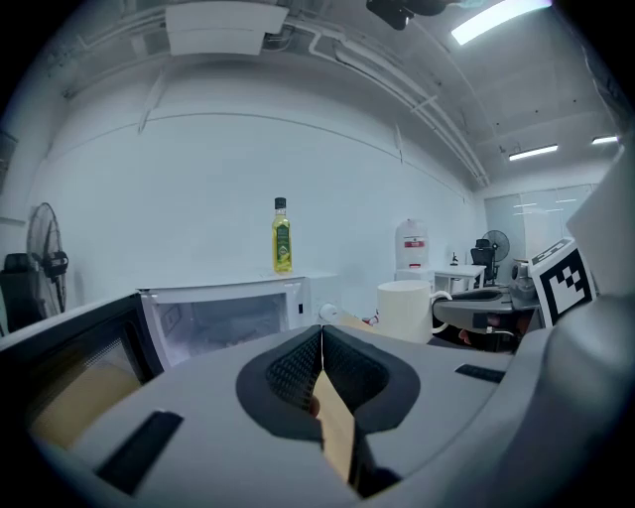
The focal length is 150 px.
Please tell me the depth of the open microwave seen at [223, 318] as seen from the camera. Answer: 45.6 centimetres
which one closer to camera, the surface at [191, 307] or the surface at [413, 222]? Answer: the surface at [191, 307]
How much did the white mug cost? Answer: The photo can't show what the mug cost, so I can't tell.
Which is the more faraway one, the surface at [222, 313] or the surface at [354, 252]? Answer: the surface at [354, 252]
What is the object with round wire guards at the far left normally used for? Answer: Blowing air to cool people
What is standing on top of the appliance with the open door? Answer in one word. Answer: Bottle
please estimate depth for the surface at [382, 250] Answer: 133.9 centimetres
